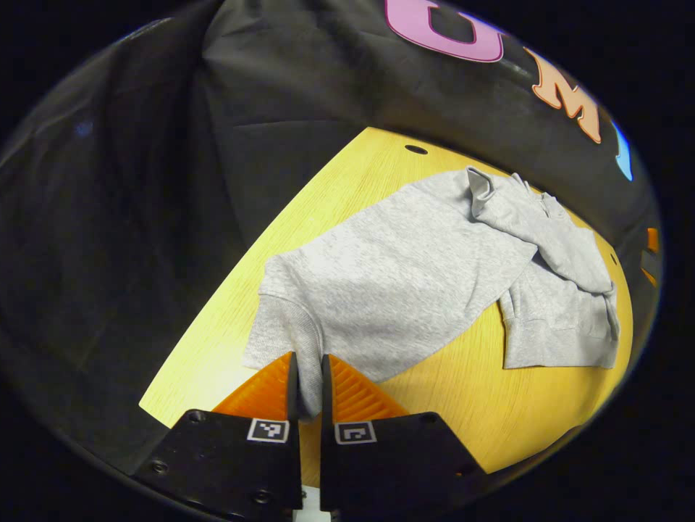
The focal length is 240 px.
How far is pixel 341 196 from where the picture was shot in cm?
28.5

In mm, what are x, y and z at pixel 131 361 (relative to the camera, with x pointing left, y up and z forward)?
(460, -252, 289)

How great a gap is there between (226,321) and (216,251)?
493 mm

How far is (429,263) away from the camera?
0.20m

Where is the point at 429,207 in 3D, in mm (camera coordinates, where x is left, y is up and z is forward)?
(-105, 75, 272)

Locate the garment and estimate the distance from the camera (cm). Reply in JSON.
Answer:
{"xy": [401, 268], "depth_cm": 19.2}

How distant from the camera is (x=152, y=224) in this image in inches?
12.21

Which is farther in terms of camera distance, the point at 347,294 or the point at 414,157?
the point at 414,157

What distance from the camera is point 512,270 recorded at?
21.1 cm

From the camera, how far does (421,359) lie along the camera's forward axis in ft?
0.49

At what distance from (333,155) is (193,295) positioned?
1.929 ft

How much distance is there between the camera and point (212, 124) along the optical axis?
0.37m

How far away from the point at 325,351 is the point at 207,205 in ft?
1.65

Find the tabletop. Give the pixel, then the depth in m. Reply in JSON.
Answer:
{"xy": [213, 362], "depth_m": 0.128}

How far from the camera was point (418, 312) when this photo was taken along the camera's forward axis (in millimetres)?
168

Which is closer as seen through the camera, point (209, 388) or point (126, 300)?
point (209, 388)

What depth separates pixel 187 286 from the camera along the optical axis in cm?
45.9

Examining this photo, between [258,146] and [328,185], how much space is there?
0.36 meters

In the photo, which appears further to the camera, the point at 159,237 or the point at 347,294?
the point at 159,237
